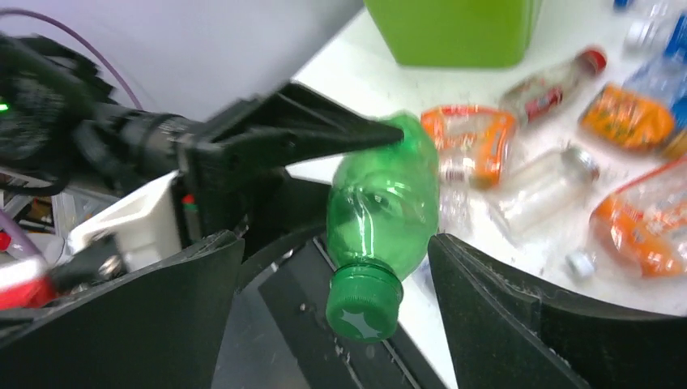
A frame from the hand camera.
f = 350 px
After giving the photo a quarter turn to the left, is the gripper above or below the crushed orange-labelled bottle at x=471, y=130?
below
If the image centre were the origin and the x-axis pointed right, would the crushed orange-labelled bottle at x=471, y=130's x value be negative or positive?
positive
